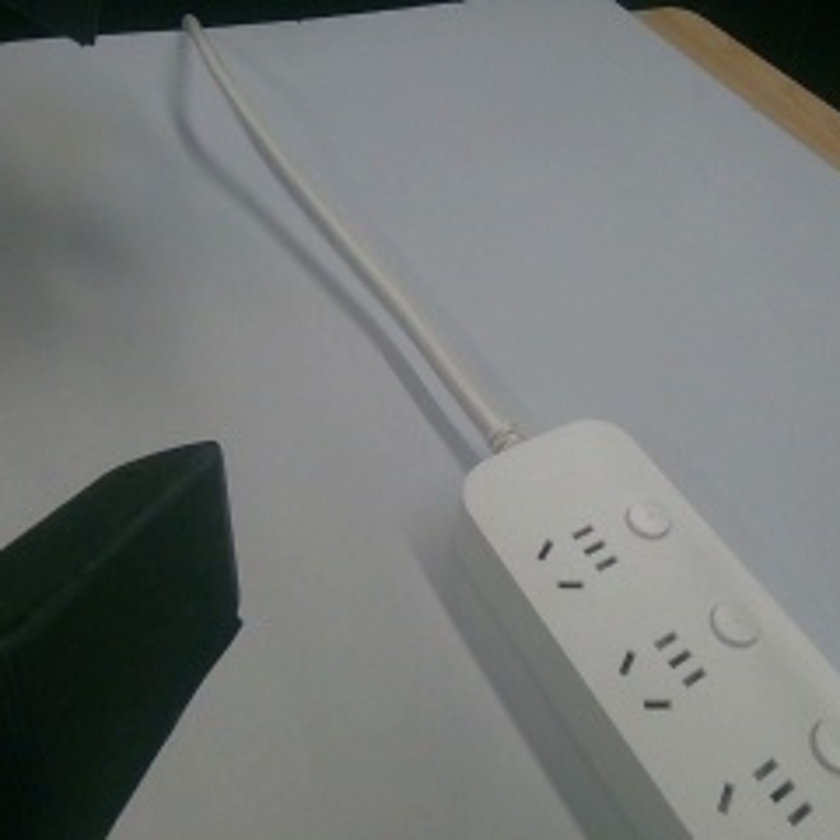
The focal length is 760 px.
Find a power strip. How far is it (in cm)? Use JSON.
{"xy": [736, 743], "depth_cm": 20.3}
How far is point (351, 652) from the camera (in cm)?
23.8
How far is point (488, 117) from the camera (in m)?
0.462
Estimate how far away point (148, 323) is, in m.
0.317
